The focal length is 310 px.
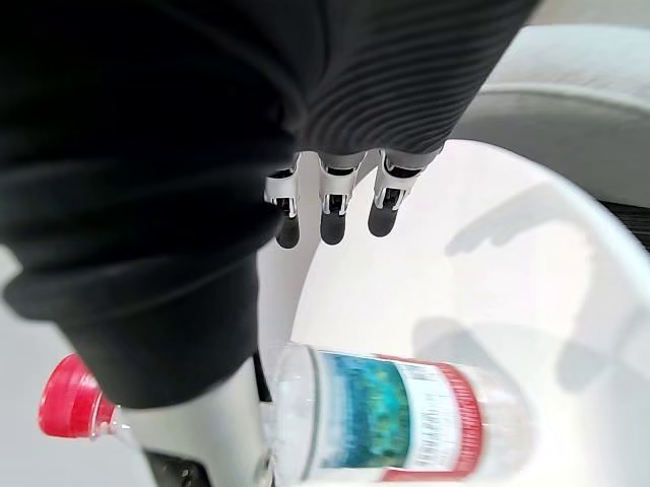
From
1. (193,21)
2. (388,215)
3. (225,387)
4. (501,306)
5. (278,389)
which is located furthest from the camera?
(501,306)

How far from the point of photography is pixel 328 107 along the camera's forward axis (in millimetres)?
63

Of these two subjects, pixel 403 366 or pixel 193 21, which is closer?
pixel 193 21

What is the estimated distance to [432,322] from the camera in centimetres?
26.1

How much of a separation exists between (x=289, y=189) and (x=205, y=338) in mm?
93

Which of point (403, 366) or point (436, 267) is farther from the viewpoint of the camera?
point (436, 267)

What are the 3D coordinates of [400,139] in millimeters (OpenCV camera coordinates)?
(22, -31, 82)

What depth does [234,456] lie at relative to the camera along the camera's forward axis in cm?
8.0

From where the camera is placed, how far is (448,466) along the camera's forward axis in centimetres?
12.1

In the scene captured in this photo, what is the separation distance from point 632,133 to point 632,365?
159 mm

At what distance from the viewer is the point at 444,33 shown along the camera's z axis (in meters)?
0.049

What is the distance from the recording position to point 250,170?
53 mm

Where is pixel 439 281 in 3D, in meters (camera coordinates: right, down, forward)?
(0.109, 0.023, 0.272)

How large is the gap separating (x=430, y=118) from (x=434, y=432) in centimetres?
11.4

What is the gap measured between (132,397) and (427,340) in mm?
237

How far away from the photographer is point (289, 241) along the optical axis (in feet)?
0.620

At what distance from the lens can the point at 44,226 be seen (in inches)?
1.70

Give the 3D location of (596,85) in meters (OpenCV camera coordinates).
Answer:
(0.188, -0.115, 0.201)

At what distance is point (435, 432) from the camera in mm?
119

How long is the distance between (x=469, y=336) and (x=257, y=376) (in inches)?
7.64

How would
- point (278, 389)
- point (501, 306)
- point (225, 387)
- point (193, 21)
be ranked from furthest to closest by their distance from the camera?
point (501, 306)
point (278, 389)
point (225, 387)
point (193, 21)

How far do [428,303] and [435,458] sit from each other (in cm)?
16.8

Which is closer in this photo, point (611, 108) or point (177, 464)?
point (177, 464)
